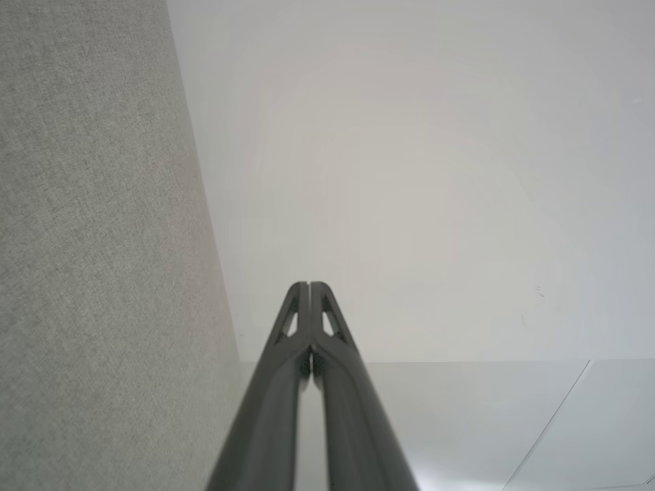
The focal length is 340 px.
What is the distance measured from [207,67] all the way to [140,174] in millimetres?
328

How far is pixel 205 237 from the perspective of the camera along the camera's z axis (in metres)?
0.392

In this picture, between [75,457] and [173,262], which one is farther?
[173,262]

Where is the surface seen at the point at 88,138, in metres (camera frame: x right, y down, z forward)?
(-0.142, -0.064, 0.190)

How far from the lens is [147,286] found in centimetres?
25.2

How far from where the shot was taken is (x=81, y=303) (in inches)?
7.27

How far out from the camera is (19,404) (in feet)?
0.479

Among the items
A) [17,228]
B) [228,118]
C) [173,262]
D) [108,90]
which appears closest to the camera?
[17,228]

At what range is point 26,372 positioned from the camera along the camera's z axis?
0.150m

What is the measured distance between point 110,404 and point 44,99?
18.5 cm

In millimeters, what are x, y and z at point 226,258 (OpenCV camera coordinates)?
(-203, 27, 674)

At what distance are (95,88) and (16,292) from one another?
5.13 inches

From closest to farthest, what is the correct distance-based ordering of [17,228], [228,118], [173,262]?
[17,228] < [173,262] < [228,118]

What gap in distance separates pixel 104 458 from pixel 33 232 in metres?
0.152

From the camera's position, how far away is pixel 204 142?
551mm

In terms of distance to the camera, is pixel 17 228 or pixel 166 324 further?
pixel 166 324

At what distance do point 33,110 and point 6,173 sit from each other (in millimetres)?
36

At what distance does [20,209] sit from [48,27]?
0.096 metres

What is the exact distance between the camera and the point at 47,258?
0.161 meters

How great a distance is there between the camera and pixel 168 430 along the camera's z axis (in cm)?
28.9

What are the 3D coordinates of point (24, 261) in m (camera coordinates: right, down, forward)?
(-0.141, 0.008, 0.148)

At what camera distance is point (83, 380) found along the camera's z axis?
18.6 centimetres
